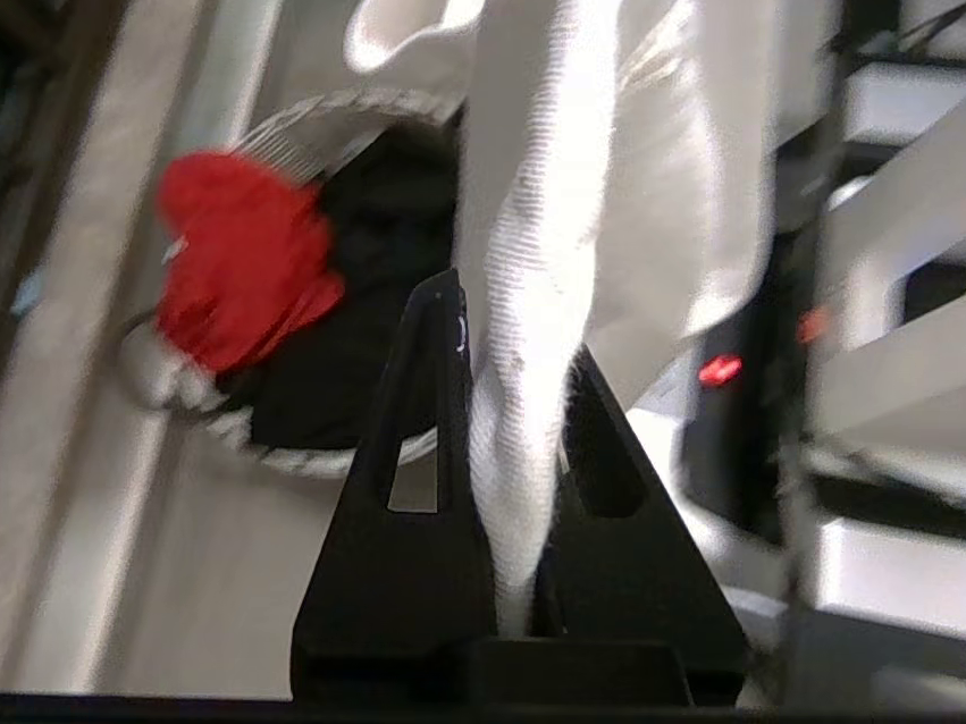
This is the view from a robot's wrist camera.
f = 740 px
1. Suppose someone pokes the red cloth @ 251,285 so it slides right in the picture; does it go toward the centre or away from the centre of the frame?
toward the centre
2. Suppose the red cloth @ 251,285 gets bumped rightward in the photo. Does that move it toward the centre?
yes
